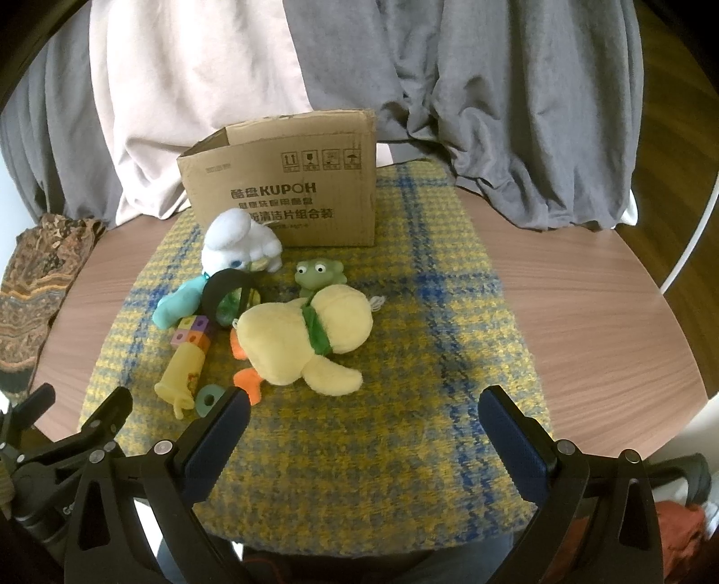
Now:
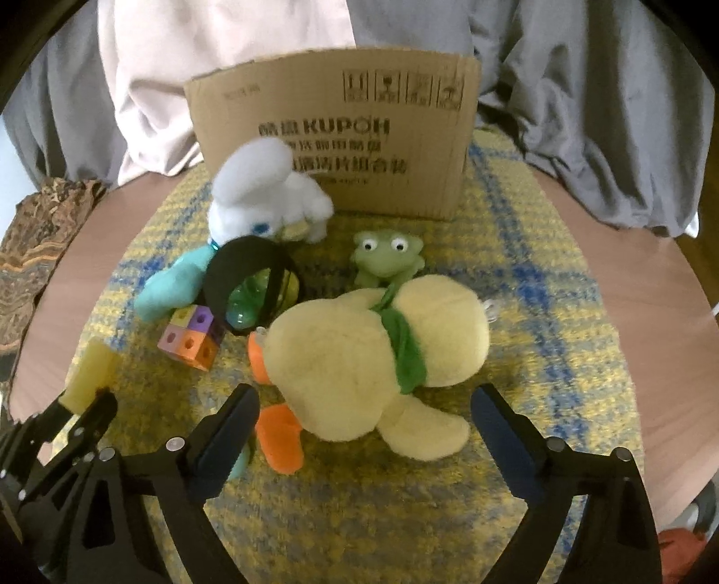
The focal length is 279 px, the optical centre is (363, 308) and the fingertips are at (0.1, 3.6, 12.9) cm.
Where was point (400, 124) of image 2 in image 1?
[322, 185]
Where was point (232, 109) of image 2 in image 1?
[212, 179]
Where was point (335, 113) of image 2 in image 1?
[279, 181]
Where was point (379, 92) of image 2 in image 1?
[306, 165]
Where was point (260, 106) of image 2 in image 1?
[231, 177]
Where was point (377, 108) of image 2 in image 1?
[306, 176]
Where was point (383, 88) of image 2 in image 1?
[308, 162]
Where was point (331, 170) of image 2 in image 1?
[282, 219]
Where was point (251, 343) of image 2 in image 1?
[231, 335]
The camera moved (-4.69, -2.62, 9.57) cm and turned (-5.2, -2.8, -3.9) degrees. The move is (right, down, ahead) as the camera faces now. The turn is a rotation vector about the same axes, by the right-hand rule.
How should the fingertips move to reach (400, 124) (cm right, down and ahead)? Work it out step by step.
In image 1: (322, 185)
Lens distortion: too large to triangulate
Estimated depth: about 16.8 cm
Right of the camera: about 2.7 cm
Down from the camera: about -13.4 cm
Offset = (right, down, depth) - fingertips = (2.7, -13.4, 16.8) - (0.1, 3.6, 12.9) = (2.6, -17.0, 3.9) cm
Would the fingertips close on that exact spot? no
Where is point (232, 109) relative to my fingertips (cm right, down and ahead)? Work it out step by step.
In image 1: (212, 179)
Lens distortion: too large to triangulate
Estimated depth: about 15.9 cm
Right of the camera: about -10.4 cm
Down from the camera: about -15.8 cm
Offset = (right, down, depth) - fingertips = (-10.4, -15.8, 15.9) - (0.1, 3.6, 12.9) = (-10.5, -19.4, 3.0) cm
Would the fingertips close on that exact spot? no
